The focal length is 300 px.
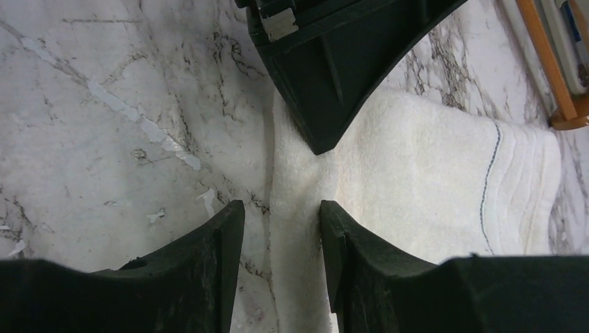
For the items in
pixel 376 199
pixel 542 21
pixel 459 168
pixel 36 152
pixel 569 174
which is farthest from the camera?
pixel 569 174

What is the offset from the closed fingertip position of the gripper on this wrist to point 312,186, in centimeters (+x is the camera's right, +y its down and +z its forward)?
(1.6, -0.8, 1.7)

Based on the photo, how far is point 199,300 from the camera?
0.253 ft

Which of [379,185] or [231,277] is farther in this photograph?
[379,185]

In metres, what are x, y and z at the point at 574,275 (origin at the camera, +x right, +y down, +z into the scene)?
(0.031, 0.012, 0.033)

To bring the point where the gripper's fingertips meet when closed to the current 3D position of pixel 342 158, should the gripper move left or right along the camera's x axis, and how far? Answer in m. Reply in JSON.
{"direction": "right", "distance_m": 0.034}

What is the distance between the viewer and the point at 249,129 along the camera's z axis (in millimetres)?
170

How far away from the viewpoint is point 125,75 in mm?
142

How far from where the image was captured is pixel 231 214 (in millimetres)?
118

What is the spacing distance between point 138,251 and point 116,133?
0.182 feet

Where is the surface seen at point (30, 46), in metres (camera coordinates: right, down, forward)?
(-0.113, -0.052, 0.126)

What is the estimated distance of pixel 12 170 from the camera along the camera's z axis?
12.0 centimetres

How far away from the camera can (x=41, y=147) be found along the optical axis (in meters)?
0.12

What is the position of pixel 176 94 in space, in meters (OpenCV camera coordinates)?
(-0.061, -0.038, 0.153)

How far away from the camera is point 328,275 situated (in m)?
0.13

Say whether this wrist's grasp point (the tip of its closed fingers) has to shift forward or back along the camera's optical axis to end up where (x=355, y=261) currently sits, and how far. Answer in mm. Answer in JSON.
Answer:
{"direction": "back", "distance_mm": 71}

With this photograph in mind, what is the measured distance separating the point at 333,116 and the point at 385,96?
66 millimetres

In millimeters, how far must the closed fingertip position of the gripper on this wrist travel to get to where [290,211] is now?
16

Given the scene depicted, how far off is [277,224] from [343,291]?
8.0cm

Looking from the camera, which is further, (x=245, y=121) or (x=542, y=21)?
(x=542, y=21)

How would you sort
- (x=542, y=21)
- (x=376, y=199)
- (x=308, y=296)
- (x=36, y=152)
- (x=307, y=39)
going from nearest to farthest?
(x=307, y=39)
(x=36, y=152)
(x=308, y=296)
(x=376, y=199)
(x=542, y=21)

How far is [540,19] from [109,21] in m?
0.42

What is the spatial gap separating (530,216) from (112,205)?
1.033ft

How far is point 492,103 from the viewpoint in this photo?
0.29 metres

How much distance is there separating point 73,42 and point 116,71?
0.066 ft

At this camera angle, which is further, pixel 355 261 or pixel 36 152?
pixel 36 152

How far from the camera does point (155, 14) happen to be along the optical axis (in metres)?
0.15
